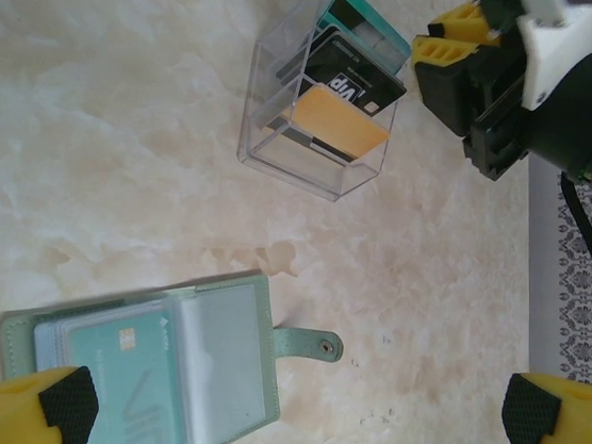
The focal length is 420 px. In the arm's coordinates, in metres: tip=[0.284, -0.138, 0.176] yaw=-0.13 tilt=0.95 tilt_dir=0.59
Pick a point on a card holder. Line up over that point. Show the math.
Card holder: pixel (218, 346)
Going straight down, the gripper lands at: (62, 331)
Offset right in the picture ~ 0.092 m
Offset up in the picture ~ -0.016 m
Picture right, in the arm's axes = (cos(yaw), sin(yaw)) = (cos(-0.13), sin(-0.13)) = (0.992, -0.130)
Picture up, in the arm's axes = (-sin(yaw), cos(yaw)) = (0.130, 0.992)
Move = offset right * picture right + offset up * picture up = 0.092 * (0.992, -0.130) + (-0.016) * (0.130, 0.992) = (0.089, -0.028) m
Target = tip + move = (0.284, -0.138) + (0.089, -0.028) = (0.373, -0.166) m
Distance to move = sqrt(0.089**2 + (-0.028)**2) = 0.093 m
Lined up already (within 0.02 m)? 0.093 >= 0.02, so no
